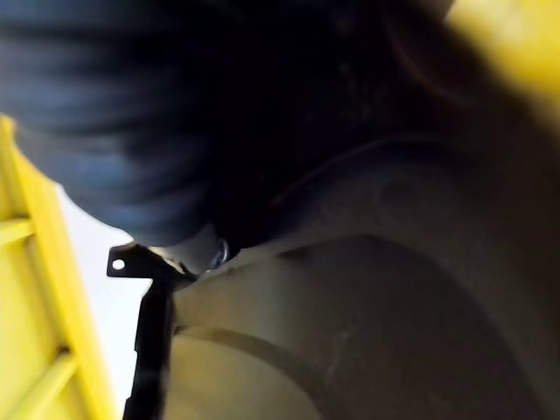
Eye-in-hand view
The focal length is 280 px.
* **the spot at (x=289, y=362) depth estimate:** 4.7 in
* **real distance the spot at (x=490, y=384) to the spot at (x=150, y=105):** 4.9 in
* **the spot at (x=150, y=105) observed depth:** 2.6 in
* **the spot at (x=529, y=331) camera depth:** 3.3 in
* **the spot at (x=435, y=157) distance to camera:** 4.3 in
